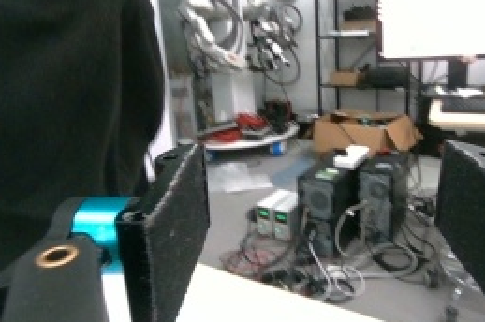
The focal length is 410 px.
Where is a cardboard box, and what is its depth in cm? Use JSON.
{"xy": [379, 131], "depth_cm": 249.7}
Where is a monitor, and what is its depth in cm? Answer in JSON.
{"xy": [467, 4], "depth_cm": 146.2}
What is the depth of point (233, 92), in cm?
308.7
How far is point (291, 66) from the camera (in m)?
3.475
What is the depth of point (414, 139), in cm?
266.9
